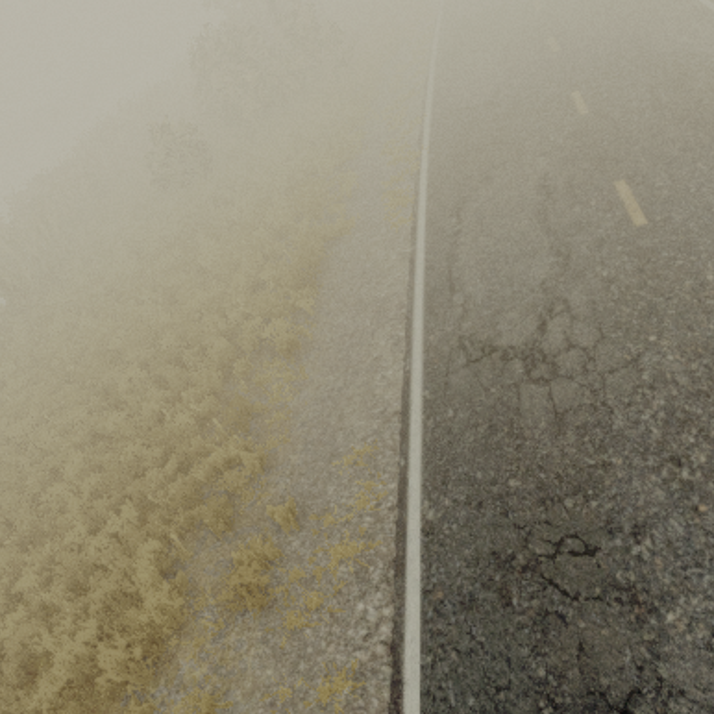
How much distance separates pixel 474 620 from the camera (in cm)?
575

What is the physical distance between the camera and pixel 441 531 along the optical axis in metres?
6.72

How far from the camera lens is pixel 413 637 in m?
5.86

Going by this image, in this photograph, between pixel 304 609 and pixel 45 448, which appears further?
pixel 45 448

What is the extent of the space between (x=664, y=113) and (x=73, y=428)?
44.4ft

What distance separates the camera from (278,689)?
6.05 meters

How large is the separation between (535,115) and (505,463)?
1054 centimetres

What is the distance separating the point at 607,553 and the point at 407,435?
3079 mm

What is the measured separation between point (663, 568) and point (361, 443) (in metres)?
4.21

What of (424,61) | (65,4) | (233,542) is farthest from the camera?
(65,4)

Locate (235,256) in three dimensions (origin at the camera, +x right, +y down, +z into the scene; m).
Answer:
(-3.09, -2.47, 15.08)

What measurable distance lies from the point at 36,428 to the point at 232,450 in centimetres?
542

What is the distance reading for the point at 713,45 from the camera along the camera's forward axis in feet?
47.0

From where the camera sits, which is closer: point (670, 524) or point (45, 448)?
point (670, 524)

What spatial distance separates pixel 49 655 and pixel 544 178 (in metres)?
11.9

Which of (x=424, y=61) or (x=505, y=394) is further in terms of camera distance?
(x=424, y=61)

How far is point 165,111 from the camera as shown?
33194mm

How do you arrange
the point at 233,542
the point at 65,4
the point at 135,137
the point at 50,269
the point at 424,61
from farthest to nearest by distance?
the point at 65,4 > the point at 135,137 > the point at 424,61 > the point at 50,269 > the point at 233,542

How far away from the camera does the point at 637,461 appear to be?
6.49 m

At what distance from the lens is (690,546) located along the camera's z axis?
557 cm

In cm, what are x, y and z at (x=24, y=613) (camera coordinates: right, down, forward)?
(-476, 367, 791)

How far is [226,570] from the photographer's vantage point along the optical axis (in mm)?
7563

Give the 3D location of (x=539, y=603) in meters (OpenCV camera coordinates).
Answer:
(1.76, 2.41, 5.64)
